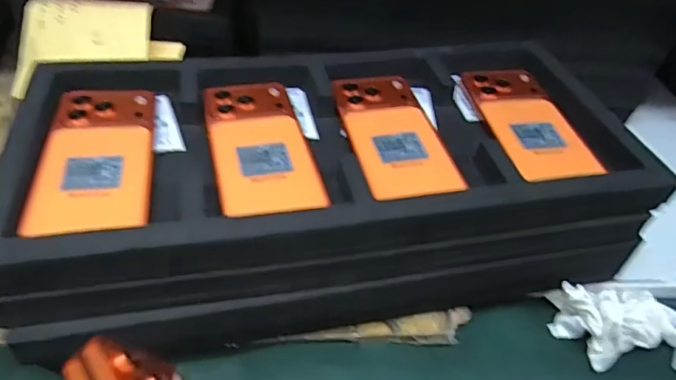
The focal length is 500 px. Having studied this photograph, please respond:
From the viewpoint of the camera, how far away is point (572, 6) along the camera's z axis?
660 mm

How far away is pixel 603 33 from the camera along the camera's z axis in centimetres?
64.3

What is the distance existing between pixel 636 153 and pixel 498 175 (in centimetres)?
11.3

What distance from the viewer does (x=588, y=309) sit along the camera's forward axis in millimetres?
442

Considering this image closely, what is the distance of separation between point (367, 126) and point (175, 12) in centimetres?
29.4

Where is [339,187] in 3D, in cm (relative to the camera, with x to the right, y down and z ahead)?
(0.1, -0.2, 36.8)

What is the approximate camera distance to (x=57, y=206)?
32.3 cm

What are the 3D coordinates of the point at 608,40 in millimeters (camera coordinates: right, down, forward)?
(346, -192, 641)

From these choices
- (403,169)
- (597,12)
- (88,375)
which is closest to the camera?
(88,375)

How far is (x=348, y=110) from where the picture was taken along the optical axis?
1.459 feet

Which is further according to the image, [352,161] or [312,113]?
[312,113]

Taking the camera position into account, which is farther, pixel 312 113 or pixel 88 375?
pixel 312 113

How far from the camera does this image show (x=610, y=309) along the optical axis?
1.432 ft

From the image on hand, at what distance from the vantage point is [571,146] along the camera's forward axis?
0.42 meters

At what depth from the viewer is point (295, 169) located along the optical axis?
14.98 inches

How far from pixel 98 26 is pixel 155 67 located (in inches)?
4.62

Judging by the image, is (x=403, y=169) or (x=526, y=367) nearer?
(x=403, y=169)

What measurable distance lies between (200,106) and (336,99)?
0.392 ft

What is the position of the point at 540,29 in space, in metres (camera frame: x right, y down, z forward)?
(0.283, -0.225, 0.696)

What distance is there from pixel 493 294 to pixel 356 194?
0.18 meters

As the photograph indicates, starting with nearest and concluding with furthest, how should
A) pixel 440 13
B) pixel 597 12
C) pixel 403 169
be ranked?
pixel 403 169
pixel 597 12
pixel 440 13

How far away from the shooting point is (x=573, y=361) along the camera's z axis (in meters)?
0.44

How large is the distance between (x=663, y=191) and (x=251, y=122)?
0.33 meters
